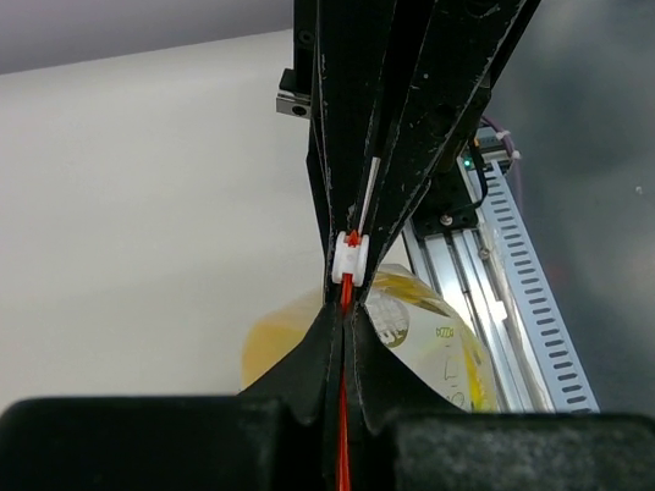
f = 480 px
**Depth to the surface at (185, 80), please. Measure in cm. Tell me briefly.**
Looking through the camera, the surface at (185, 80) is about 64.0 cm away.

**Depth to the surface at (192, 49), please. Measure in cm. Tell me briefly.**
Looking through the camera, the surface at (192, 49) is about 66.6 cm away.

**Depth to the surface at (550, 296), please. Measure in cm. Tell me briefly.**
Looking through the camera, the surface at (550, 296) is about 47.8 cm away.

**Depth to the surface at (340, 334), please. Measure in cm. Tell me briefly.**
Looking through the camera, the surface at (340, 334) is about 11.4 cm away.

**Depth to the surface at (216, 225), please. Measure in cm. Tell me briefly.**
Looking through the camera, the surface at (216, 225) is about 53.4 cm away.

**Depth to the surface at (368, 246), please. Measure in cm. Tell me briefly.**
Looking through the camera, the surface at (368, 246) is about 15.3 cm away.

